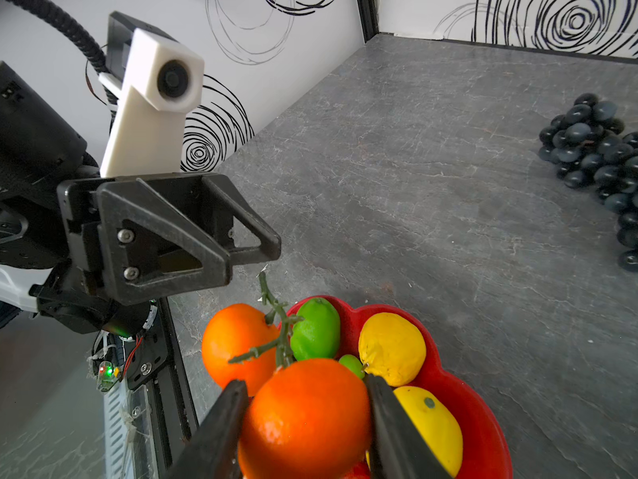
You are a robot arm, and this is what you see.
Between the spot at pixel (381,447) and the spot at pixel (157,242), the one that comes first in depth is the spot at pixel (381,447).
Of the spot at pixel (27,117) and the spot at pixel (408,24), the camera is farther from the spot at pixel (408,24).
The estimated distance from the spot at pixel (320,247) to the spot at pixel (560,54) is 0.466 m.
